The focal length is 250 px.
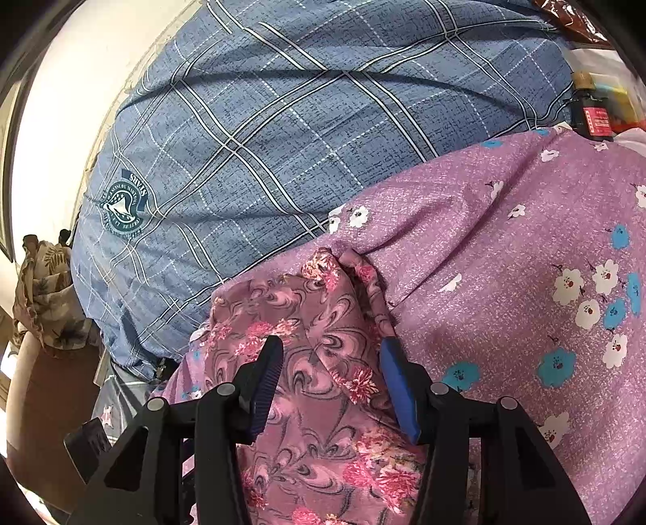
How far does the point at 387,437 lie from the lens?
0.365 feet

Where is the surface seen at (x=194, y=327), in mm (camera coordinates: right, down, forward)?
(-243, 94, 401)

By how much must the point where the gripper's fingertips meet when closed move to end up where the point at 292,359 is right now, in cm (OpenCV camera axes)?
(-2.7, 2.6, 4.8)

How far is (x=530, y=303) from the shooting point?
0.125 metres

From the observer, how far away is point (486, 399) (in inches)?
4.54

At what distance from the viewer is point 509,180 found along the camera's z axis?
16.0 cm

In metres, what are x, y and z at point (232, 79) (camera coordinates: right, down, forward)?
(-0.109, -0.224, 0.201)

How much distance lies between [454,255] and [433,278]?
0.025 meters

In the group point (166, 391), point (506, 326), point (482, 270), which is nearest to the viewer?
point (506, 326)

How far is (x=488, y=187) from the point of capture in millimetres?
158

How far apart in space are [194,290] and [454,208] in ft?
1.199

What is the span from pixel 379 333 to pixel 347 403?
64 mm

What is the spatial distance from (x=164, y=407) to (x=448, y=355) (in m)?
0.162

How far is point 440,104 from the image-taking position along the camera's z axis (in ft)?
0.605

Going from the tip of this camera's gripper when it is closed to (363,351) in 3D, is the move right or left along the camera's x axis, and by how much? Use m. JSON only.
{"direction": "right", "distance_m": 0.023}

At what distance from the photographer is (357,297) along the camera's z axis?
0.207m

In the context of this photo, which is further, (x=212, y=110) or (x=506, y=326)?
(x=212, y=110)

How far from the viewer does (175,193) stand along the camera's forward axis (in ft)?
0.919

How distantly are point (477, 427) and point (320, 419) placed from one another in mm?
105

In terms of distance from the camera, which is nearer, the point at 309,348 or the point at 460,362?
the point at 460,362

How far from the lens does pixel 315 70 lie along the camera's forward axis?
18.7 centimetres

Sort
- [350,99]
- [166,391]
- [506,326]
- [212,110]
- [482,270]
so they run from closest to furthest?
[506,326] → [482,270] → [350,99] → [212,110] → [166,391]

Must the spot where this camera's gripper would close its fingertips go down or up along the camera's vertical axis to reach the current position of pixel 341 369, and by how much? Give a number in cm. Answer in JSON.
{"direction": "down", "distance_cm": 2.5}

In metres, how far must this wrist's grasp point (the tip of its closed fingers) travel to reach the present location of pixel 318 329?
0.059

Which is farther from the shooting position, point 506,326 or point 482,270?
point 482,270

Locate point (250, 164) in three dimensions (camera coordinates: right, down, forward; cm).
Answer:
(-9.0, -12.8, 25.5)
